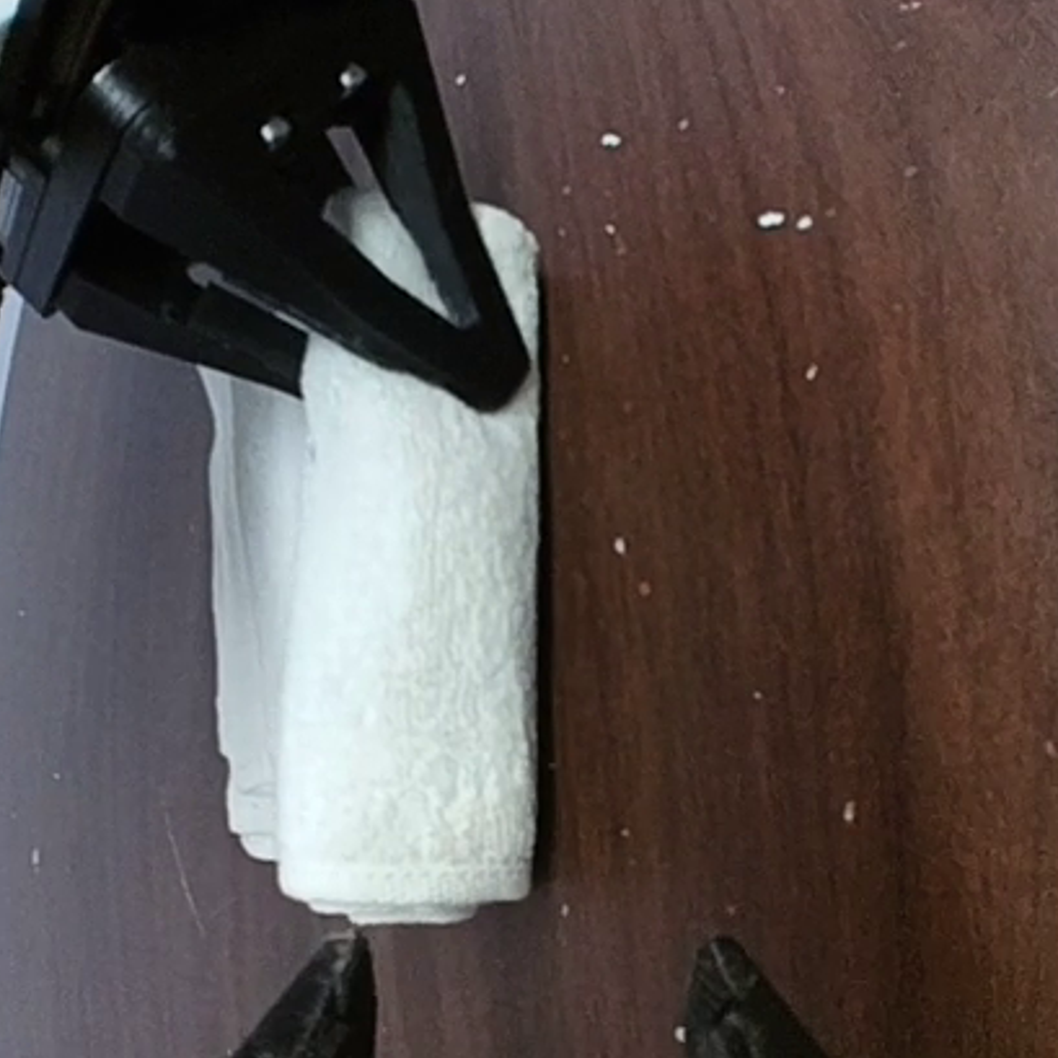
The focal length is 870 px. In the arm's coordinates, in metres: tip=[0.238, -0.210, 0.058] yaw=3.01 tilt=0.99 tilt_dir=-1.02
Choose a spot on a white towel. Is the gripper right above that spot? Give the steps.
White towel: at (373, 614)
Going straight down, the gripper lands at: (734, 926)
Gap right in the picture ≈ -0.038 m
Gap up in the picture ≈ 0.049 m
Picture right, in the arm's axes = (cos(yaw), sin(yaw)) = (cos(3.01), sin(3.01)) = (-0.991, 0.131)
Picture up, in the arm's axes = (-sin(yaw), cos(yaw)) = (-0.131, -0.991)
Move = gap right × picture right + gap up × picture up = -0.038 × (-0.991, 0.131) + 0.049 × (-0.131, -0.991) = (0.031, -0.054) m
Goal = tip + move = (0.238, -0.210) + (0.031, -0.054) = (0.269, -0.264) m
Distance to move = √(0.031² + (-0.054)²) = 0.062 m
Lined up (within 0.02 m)? 0.062 ≥ 0.02, so no
